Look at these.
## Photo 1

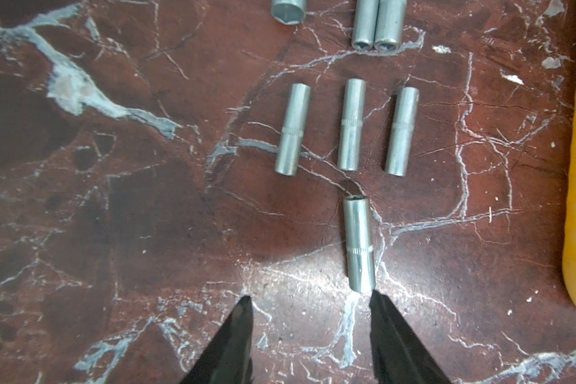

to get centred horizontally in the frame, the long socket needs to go left.
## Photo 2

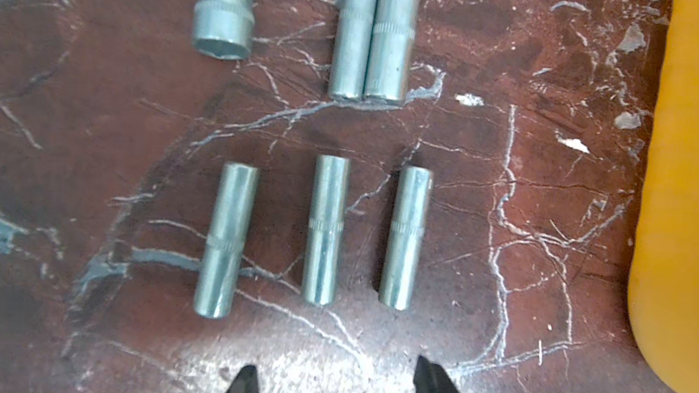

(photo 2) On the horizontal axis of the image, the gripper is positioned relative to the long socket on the right.
